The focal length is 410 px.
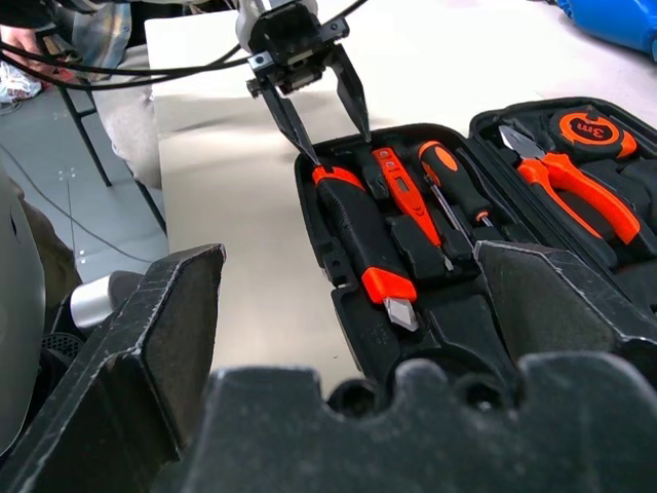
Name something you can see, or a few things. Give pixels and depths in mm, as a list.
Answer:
- tape measure (588, 127): 322 mm

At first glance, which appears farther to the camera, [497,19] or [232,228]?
[497,19]

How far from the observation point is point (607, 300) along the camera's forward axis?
0.063m

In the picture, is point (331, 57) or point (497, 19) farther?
point (497, 19)

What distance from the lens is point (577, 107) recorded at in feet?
1.135

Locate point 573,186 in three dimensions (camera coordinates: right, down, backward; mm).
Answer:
(176, -42, -285)

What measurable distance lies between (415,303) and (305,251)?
0.083 metres

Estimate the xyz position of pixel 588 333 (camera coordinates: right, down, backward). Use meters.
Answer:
(0.041, 0.014, -0.062)

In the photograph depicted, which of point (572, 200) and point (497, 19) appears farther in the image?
point (497, 19)

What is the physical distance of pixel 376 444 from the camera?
0.044m

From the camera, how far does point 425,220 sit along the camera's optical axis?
0.275 metres

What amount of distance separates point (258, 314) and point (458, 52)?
40.6cm

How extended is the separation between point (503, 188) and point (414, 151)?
78mm

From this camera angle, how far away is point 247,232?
0.954ft

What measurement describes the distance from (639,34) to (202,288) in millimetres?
533

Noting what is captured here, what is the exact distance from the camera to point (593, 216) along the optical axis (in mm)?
270

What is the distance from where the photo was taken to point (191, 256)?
8.1 cm

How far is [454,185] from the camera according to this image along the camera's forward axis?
292mm
